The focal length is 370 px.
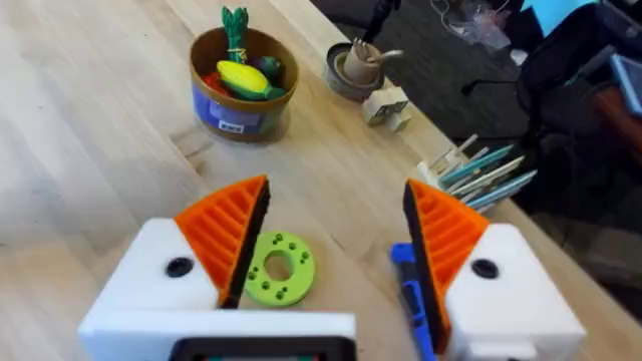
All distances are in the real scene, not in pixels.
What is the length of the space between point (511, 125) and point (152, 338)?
8.634ft

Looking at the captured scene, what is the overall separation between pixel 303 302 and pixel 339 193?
167mm

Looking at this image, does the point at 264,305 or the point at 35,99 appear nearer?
the point at 264,305

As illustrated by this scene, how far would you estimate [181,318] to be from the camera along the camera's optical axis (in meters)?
0.103

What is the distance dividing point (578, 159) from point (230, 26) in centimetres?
143.2

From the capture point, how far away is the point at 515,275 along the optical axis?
12.3 cm

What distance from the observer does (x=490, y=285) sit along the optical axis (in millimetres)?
120

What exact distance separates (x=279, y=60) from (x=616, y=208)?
250.0 cm

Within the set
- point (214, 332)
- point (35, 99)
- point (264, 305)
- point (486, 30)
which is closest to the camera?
point (214, 332)

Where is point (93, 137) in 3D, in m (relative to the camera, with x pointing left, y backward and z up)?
(0.292, -0.463, 0.047)

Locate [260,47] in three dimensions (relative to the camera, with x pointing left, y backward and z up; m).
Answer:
(0.093, -0.528, 0.183)

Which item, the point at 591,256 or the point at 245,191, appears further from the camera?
the point at 591,256

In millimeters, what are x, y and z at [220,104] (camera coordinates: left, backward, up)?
(127, -447, 85)

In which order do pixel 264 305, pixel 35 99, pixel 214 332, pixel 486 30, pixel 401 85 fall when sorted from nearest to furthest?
pixel 214 332, pixel 264 305, pixel 35 99, pixel 401 85, pixel 486 30

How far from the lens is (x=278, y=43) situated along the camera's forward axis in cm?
51.9

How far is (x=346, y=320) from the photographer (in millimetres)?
103

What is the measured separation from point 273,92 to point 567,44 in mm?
1546

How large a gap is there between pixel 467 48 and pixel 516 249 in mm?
2952

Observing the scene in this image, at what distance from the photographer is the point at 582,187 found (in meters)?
2.194

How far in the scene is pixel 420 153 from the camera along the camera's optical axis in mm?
636

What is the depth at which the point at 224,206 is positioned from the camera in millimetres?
163

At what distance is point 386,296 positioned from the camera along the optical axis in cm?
47.7

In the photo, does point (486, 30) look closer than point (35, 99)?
No
